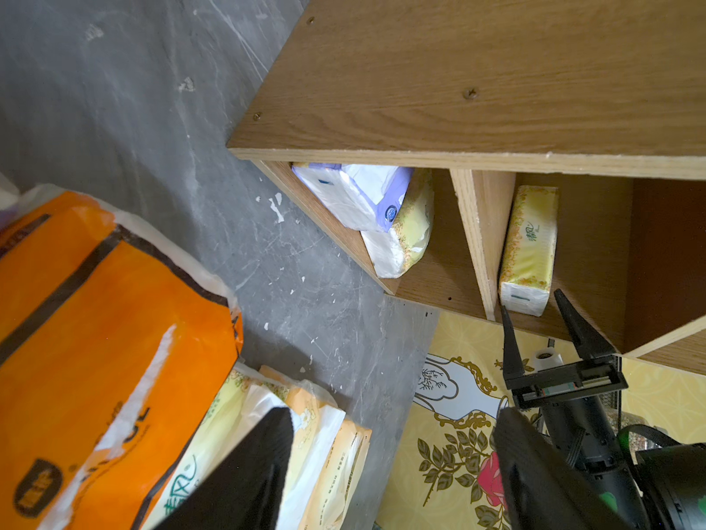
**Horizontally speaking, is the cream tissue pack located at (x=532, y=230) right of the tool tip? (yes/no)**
Yes

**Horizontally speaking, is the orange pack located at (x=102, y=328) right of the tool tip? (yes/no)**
No

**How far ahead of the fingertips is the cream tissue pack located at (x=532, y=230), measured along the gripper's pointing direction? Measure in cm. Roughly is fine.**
25 cm

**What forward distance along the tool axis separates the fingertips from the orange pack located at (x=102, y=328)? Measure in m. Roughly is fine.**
0.02 m

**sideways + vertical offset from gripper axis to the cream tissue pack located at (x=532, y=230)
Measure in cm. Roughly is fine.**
Right 16 cm, down 4 cm

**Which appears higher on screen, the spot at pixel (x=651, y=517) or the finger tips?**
The finger tips

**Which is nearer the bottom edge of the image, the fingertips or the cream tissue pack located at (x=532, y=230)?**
The fingertips

